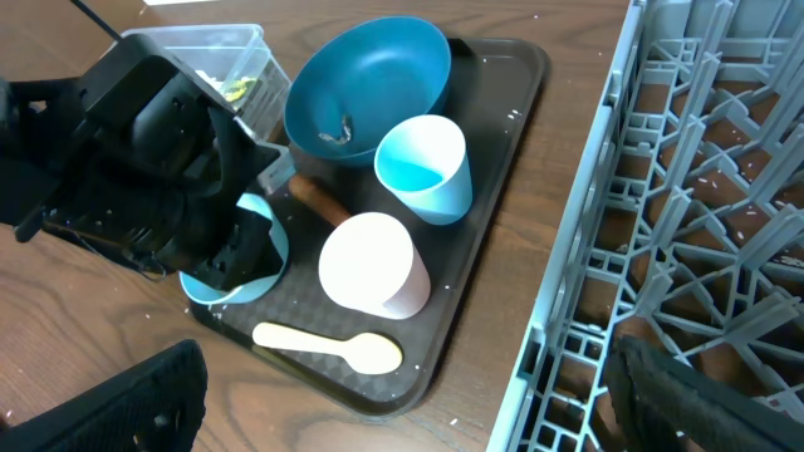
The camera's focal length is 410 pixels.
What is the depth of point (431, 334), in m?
0.350
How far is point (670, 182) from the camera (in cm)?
31.4
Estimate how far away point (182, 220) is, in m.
0.277
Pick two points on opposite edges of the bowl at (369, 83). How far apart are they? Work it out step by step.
True span ~ 19.9 cm
Edge pixels: (296, 144), (441, 33)
Apparent span = sqrt((441 - 296)**2 + (144 - 33)**2) = 183 px
